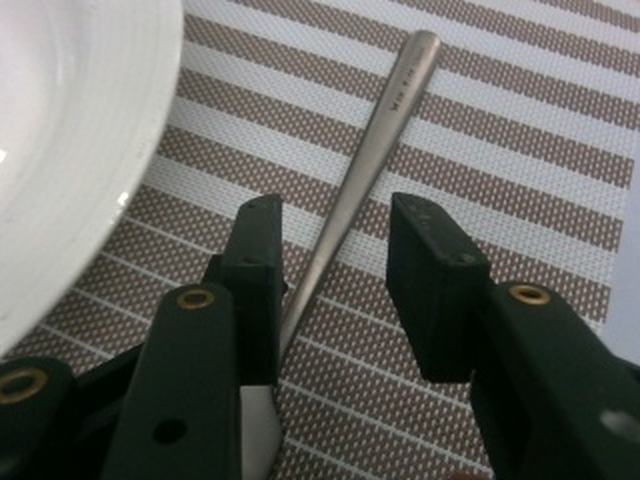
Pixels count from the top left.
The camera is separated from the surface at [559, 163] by 143 millimeters.
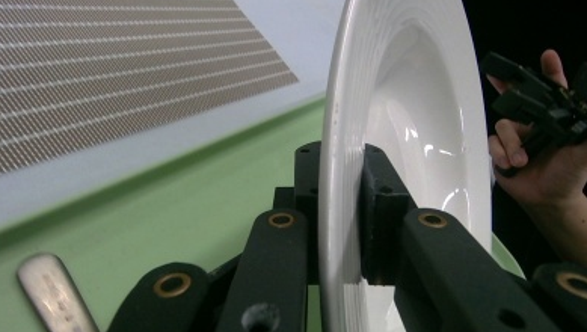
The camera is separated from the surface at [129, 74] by 193 millimeters.
